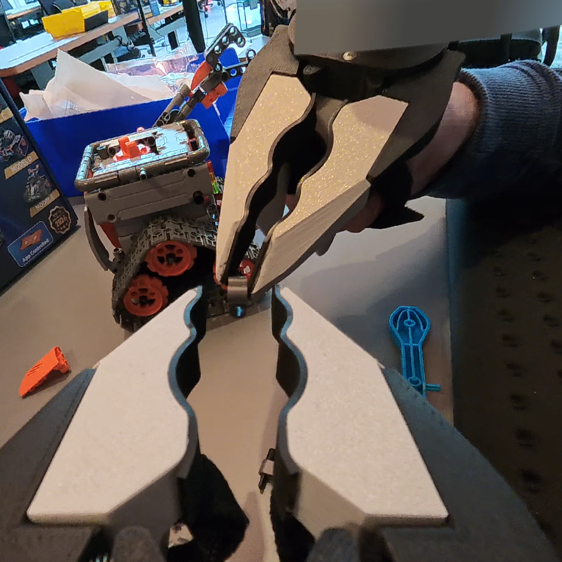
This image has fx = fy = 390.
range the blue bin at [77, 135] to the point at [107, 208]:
27 cm
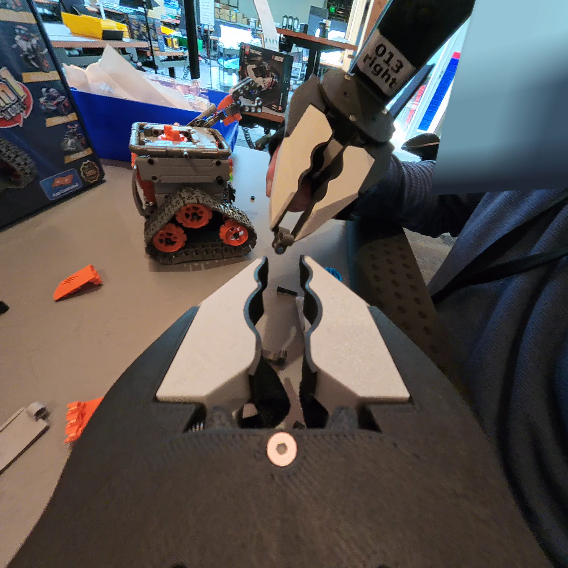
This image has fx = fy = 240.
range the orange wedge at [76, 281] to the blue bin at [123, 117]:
32 cm
